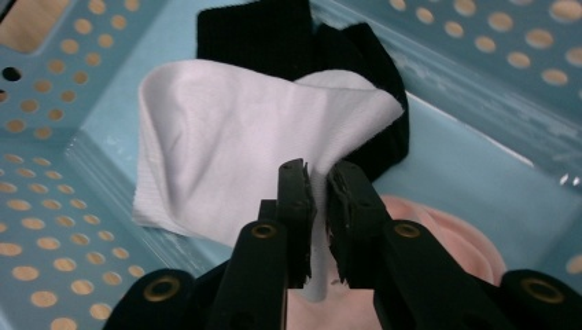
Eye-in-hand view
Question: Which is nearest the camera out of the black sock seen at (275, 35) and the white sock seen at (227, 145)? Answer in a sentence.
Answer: The white sock is closest.

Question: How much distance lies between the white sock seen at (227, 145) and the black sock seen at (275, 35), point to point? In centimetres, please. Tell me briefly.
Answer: Approximately 7 cm.

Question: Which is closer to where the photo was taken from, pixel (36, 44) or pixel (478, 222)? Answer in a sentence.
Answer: That's pixel (478, 222).

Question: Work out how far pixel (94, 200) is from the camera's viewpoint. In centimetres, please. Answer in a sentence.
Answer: It's roughly 19 cm from the lens.

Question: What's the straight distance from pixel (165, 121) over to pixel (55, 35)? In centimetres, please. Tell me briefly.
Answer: Just about 11 cm.

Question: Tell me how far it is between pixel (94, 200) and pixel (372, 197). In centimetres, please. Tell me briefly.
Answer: roughly 19 cm

